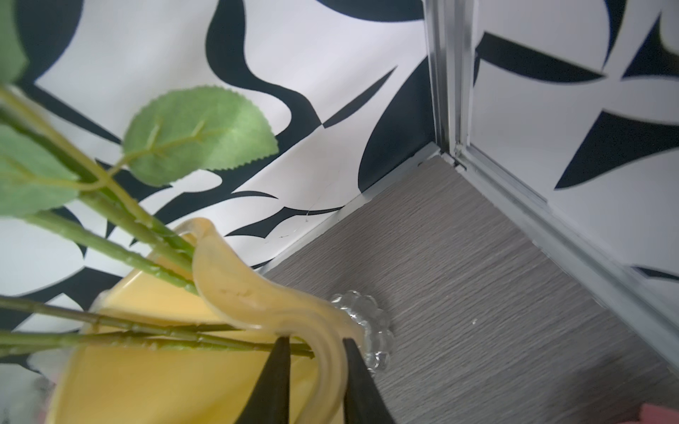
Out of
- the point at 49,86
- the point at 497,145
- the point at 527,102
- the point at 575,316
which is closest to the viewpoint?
the point at 49,86

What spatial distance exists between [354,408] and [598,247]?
0.35 metres

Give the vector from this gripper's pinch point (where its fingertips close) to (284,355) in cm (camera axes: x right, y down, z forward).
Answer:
(-1.5, -0.6, -1.4)

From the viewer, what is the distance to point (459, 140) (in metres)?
0.34

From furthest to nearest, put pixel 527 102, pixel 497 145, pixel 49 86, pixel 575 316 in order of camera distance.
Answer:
pixel 497 145
pixel 527 102
pixel 575 316
pixel 49 86

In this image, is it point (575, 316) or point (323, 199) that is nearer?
point (575, 316)

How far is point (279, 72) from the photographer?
0.22 meters

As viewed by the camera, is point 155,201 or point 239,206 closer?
point 155,201

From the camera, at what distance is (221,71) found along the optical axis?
0.20 m

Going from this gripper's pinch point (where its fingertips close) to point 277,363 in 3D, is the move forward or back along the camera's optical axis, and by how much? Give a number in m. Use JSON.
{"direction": "back", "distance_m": 0.019}

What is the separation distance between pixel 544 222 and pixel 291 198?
31.7cm

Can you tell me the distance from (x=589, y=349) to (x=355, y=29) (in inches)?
13.09

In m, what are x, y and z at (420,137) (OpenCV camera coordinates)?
(0.139, -0.106, 0.351)

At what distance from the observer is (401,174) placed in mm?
362

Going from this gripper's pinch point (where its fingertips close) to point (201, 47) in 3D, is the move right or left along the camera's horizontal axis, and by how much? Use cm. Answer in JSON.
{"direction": "left", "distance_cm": 10.0}

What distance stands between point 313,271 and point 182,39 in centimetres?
28.4

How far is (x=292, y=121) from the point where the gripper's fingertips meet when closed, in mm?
223

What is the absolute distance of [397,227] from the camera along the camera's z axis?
0.33 meters

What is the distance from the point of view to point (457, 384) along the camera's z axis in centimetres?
22.8

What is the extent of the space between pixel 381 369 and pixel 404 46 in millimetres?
326

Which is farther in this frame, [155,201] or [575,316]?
[155,201]

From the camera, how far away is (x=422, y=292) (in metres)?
0.28

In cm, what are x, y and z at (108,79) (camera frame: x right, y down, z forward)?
(-16.8, -9.7, 18.2)

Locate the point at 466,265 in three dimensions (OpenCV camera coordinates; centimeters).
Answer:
(15.9, 5.4, 26.8)

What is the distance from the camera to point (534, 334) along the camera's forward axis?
219 millimetres

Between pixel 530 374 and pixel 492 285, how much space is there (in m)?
0.07

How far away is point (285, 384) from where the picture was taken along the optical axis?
0.237 ft
